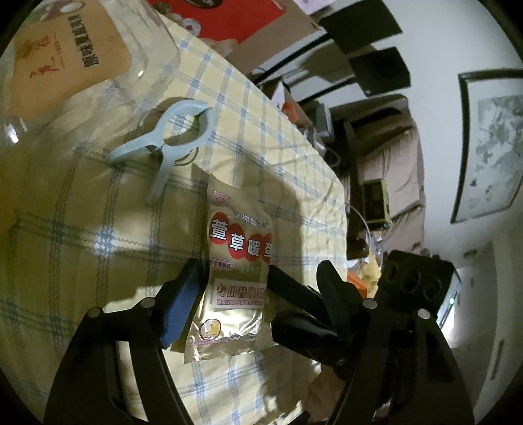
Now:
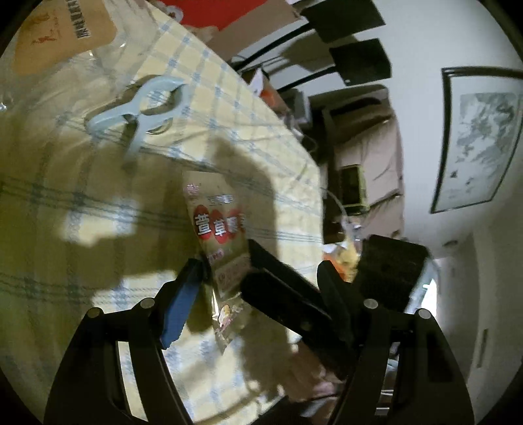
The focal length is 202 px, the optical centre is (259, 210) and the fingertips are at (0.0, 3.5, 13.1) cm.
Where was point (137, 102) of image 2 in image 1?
[160, 131]
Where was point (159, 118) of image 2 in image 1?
[185, 148]
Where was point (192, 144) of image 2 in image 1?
[219, 174]
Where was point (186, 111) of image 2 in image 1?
[212, 136]
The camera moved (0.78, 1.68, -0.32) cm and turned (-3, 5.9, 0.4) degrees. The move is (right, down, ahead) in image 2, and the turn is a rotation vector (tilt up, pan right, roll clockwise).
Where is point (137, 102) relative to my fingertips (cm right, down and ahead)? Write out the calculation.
Same point in image 1: (160, 131)
Lens distortion: too large to triangulate
Estimated depth ≈ 9.6 cm
Right of the camera ≈ -7.7 cm
Down from the camera ≈ -6.8 cm
Offset = (right, down, depth) - fingertips = (-7.7, -6.8, 9.6) - (0.0, 3.5, 13.1) = (-7.7, -10.3, -3.5) cm
Would closing now pinch that exact spot? no
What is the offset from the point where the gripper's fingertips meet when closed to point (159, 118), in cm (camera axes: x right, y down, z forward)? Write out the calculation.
Same point in image 1: (185, 148)
Lens distortion: too large to triangulate
Estimated depth ≈ 11.1 cm
Right of the camera ≈ -6.6 cm
Down from the camera ≈ -6.1 cm
Offset = (right, down, depth) - fingertips = (-6.6, -6.1, 11.1) - (0.0, 3.5, 13.1) = (-6.6, -9.6, -2.0) cm
Would closing now pinch that exact spot? no
